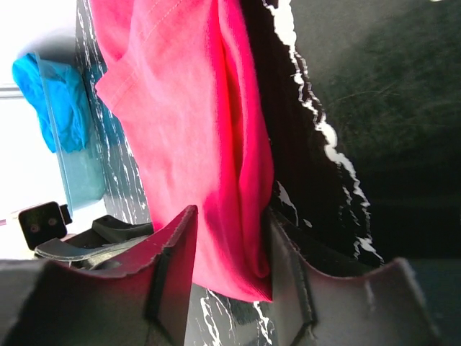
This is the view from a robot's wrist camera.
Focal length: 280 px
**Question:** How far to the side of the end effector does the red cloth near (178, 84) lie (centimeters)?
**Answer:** Left by 2.9 centimeters

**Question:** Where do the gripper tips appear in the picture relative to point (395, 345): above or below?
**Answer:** Above

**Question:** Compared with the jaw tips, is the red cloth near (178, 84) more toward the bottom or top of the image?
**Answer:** Top

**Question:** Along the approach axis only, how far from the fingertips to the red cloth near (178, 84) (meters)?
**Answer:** Around 0.058 meters

